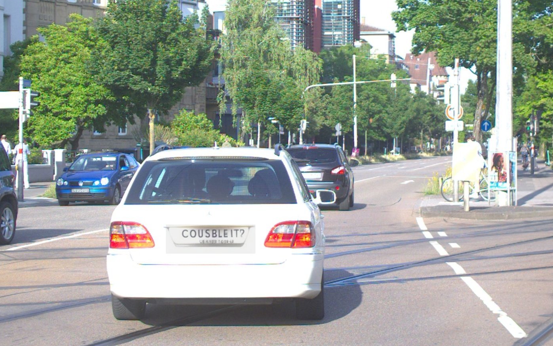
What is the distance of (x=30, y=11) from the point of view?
6316cm

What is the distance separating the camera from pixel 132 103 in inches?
2235

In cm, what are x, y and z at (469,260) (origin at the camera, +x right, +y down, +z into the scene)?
(267, 121, 1889)

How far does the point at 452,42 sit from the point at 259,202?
4548 cm

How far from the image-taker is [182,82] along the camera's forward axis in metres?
51.1

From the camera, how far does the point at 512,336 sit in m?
11.1

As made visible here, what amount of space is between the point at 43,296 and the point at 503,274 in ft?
19.1

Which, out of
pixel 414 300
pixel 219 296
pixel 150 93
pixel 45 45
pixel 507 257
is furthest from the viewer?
pixel 45 45

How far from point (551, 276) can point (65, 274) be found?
19.3ft

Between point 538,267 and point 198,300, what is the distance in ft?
28.6

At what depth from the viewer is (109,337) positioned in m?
11.1

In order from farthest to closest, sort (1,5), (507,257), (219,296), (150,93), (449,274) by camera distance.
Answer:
(1,5)
(150,93)
(507,257)
(449,274)
(219,296)

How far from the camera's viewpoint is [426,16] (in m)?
55.8

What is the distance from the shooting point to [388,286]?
15.2 m

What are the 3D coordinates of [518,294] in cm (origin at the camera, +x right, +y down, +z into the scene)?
(256, 127, 1443)

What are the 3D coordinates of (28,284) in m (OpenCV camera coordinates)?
(-2.75, 1.22, 15.08)

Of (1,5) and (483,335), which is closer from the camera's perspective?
(483,335)

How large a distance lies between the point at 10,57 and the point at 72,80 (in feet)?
13.2

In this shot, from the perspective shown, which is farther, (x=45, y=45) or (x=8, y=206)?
(x=45, y=45)

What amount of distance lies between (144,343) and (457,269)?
7601 millimetres

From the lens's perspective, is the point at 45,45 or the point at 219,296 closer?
the point at 219,296

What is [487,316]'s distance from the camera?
12517 mm

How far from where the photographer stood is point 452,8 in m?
57.7
